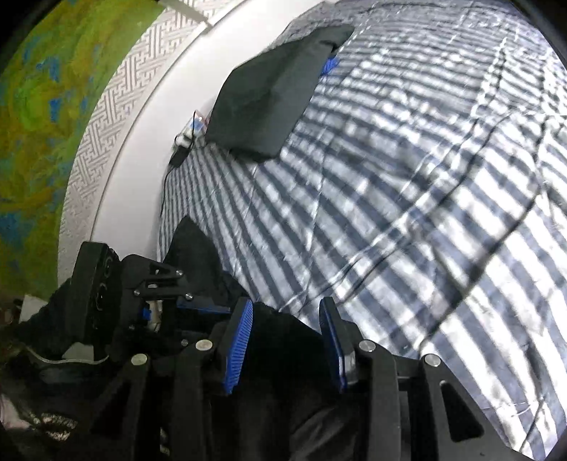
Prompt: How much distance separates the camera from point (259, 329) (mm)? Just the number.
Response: 174

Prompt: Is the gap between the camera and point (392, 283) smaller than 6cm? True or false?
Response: false

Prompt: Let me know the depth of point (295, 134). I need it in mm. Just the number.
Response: 247

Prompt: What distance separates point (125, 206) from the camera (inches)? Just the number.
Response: 28.3

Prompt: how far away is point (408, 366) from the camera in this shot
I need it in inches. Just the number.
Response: 2.4

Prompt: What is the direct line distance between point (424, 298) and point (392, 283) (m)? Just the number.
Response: 0.024

